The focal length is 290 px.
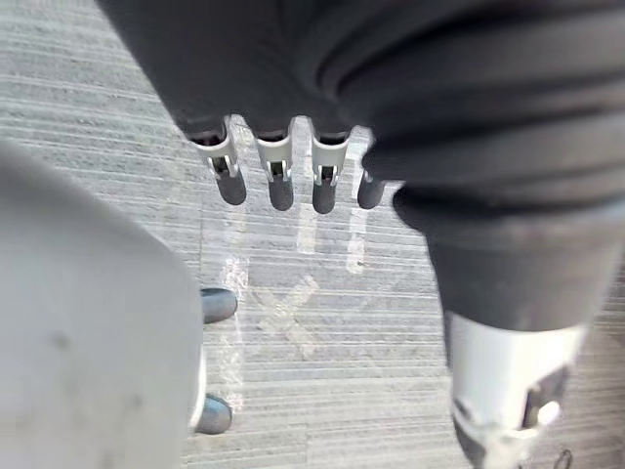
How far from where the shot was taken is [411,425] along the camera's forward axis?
26.82 inches

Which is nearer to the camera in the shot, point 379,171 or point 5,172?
point 379,171

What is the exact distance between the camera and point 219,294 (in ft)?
1.83

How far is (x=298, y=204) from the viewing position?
663 millimetres

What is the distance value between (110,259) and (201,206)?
1.587 ft

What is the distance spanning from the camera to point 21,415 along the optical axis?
101 millimetres

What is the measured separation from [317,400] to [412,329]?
10.56 inches

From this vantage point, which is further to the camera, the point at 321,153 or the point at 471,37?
the point at 321,153

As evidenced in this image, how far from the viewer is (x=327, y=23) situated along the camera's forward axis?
53 millimetres

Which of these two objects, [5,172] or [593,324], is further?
[593,324]

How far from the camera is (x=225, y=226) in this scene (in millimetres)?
627

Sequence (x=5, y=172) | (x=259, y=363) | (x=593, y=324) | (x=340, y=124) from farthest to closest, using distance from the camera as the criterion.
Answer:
(x=593, y=324) > (x=259, y=363) > (x=5, y=172) > (x=340, y=124)

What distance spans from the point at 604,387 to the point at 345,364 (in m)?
0.78

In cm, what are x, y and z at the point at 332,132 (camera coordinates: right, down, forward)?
(0.4, -4.0, 10.8)

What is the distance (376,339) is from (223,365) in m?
0.34

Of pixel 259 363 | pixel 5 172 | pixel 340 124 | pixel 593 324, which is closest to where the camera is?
pixel 340 124

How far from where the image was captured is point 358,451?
64.8 cm

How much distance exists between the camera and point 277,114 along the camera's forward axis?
86mm

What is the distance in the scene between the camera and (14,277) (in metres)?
0.11

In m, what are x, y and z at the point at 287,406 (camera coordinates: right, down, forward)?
(-0.069, 0.343, 0.618)

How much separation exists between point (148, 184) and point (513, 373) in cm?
68.1

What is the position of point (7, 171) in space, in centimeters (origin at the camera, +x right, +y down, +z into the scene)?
(-16.4, -3.7, 15.3)

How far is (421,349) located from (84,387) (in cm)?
69.6
